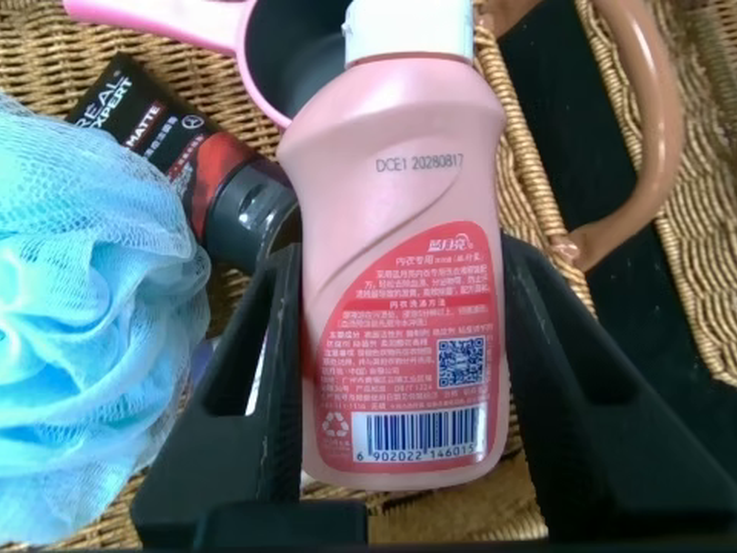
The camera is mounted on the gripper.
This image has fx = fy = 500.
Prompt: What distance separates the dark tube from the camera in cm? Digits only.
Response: 19.4

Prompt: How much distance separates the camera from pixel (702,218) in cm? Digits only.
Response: 26.4

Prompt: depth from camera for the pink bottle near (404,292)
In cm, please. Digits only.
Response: 9.7

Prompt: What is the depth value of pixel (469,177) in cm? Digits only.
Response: 10.0

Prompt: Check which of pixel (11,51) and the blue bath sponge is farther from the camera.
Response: pixel (11,51)

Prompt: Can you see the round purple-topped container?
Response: no

